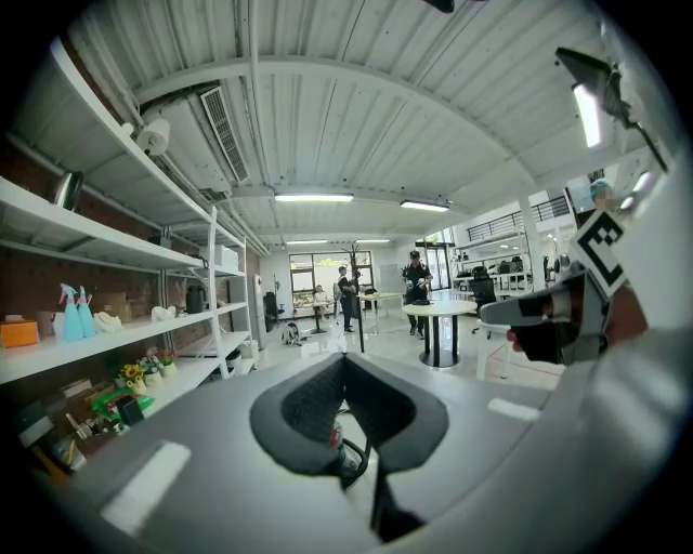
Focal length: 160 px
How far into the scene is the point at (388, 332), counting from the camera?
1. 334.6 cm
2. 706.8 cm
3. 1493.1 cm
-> 1
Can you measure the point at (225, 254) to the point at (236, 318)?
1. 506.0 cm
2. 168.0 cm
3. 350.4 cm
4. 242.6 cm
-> 2
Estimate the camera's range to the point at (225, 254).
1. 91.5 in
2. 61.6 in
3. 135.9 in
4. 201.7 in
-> 2
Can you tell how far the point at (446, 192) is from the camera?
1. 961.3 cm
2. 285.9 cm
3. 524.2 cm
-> 2
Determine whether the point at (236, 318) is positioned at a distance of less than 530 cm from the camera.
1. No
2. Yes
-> 2
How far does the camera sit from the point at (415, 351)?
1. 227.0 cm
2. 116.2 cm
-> 1
